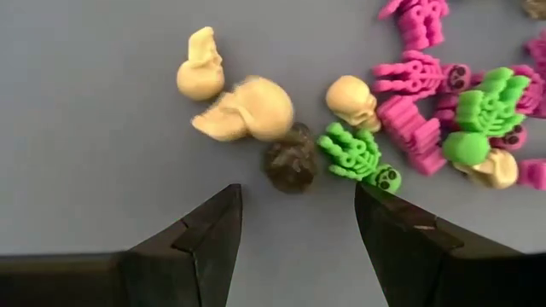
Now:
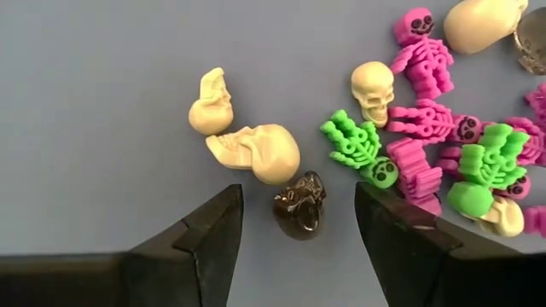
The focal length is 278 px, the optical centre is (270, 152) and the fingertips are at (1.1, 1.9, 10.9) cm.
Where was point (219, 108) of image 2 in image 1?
[209, 71]
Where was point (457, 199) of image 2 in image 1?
[453, 148]
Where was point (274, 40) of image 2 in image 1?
out of view
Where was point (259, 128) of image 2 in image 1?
[246, 85]
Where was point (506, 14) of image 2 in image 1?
out of view
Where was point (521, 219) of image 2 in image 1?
[515, 170]
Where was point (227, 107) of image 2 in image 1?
[218, 70]
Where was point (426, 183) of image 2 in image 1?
[424, 138]
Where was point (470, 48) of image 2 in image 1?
out of view
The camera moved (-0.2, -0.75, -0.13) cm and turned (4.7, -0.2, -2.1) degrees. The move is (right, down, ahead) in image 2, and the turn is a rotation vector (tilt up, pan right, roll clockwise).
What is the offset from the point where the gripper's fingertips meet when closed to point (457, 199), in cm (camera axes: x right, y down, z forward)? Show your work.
Match in image 1: (453, 148)
Lens distortion: small
With the camera's turn undone = (453, 148) rotated by (-4.7, 0.2, 2.1) degrees = (455, 178)
Disparity in y = 178 - 199 = -21 px
Pixels from centre = 178 - 152 = 26 px
Depth = (focal length * move down - pixels from centre * move ahead) / disparity = (278 * (-0.75) - 26 * (-0.13)) / (-21) = (-208.5 - (-3.38)) / (-21) = -205.12 / (-21) = 9.8 cm
Right of the camera = (x - centre x) * depth / focal length = (457 - 270) * 9.8 / 278 = 6.6 cm
Down from the camera = (y - centre y) * depth / focal length = (199 - 152) * 9.8 / 278 = 1.7 cm
Offset = (right, down, depth) - fingertips = (6.6, 1.7, 9.8) - (1.1, 1.9, 10.9) = (5.5, -0.2, -1.1) cm
Between the fingers? no
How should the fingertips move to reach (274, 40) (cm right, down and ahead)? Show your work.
Match in image 1: out of view, so can't triangulate
Estimated depth ≈ 10.9 cm
Right of the camera = (x - centre x) * depth / focal length = (274 - 270) * 10.9 / 278 = 0.2 cm
Down from the camera = (y - centre y) * depth / focal length = (40 - 152) * 10.9 / 278 = -4.4 cm
Offset = (right, down, depth) - fingertips = (0.2, -4.4, 10.9) - (1.1, 1.9, 10.9) = (-0.9, -6.3, 0.0) cm
Between the fingers? no
